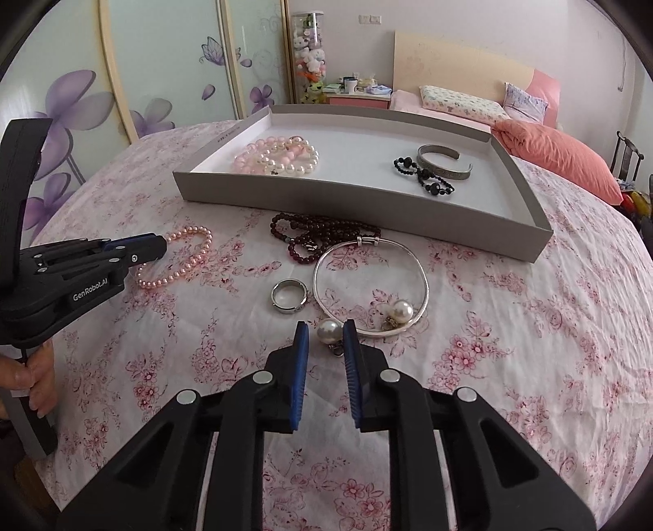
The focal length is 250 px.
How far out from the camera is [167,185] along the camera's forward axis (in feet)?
0.823

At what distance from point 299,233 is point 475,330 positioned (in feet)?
0.442

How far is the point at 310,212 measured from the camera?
188 mm

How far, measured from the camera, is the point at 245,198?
19.4cm

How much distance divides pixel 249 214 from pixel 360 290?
0.372 ft

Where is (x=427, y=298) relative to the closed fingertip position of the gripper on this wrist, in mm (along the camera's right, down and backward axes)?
(59, -17, -11)

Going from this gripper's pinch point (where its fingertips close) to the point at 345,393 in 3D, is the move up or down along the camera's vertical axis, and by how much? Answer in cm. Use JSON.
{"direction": "down", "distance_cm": 2.5}

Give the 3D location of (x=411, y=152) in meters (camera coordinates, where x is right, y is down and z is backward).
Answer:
(0.100, -0.132, -0.261)

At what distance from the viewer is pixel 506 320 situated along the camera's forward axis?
12.7 cm

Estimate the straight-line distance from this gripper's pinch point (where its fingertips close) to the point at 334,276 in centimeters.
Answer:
4.0

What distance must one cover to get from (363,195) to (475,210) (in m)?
0.075

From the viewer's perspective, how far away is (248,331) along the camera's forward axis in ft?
0.437

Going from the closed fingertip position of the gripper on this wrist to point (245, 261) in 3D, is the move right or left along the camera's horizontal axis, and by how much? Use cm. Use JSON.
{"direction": "left", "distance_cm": 5.7}

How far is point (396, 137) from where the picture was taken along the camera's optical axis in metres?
0.286

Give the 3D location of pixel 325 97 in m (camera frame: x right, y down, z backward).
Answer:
(-0.002, -1.347, -1.703)

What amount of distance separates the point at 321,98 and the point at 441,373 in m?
2.120

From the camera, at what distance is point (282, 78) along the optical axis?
1.655 meters

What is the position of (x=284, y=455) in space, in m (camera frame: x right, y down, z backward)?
(-0.019, 0.087, -0.090)

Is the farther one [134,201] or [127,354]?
[134,201]

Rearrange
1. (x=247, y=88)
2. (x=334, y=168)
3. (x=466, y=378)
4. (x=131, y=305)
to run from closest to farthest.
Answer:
(x=466, y=378) < (x=131, y=305) < (x=334, y=168) < (x=247, y=88)

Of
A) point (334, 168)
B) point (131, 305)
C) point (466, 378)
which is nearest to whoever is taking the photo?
point (466, 378)

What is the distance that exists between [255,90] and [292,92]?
630mm

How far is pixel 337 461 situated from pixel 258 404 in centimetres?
5.8

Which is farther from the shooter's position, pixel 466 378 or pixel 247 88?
pixel 247 88

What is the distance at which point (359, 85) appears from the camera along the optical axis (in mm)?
1589

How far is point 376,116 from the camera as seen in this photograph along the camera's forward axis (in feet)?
0.962

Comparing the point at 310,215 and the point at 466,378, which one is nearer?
the point at 466,378
